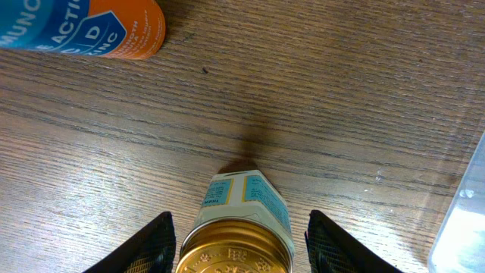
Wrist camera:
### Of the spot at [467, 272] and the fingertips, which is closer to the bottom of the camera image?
the spot at [467, 272]

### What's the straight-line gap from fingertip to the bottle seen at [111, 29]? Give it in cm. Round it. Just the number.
8

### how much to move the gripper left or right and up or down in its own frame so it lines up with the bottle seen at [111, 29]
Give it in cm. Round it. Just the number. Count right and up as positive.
(-4, 7)

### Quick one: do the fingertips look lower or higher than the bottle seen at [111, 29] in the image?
lower

